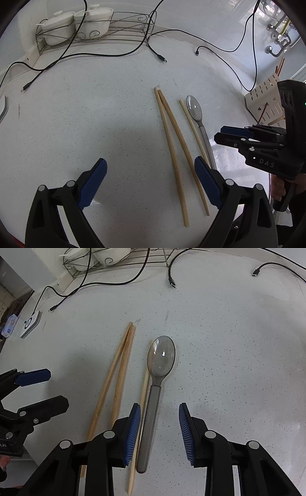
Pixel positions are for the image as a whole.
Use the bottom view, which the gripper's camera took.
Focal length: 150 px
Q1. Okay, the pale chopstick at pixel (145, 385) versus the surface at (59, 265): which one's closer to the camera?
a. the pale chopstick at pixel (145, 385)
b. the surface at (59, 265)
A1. a

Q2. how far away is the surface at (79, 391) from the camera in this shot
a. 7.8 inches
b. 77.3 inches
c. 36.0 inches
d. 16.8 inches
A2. a

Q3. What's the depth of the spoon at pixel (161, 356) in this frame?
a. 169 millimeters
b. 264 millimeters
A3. a

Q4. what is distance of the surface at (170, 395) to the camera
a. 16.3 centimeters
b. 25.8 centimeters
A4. a

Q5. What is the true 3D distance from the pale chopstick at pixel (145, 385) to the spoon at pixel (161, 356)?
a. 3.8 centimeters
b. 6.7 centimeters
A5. a

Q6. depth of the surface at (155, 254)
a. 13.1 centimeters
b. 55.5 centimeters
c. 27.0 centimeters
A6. c

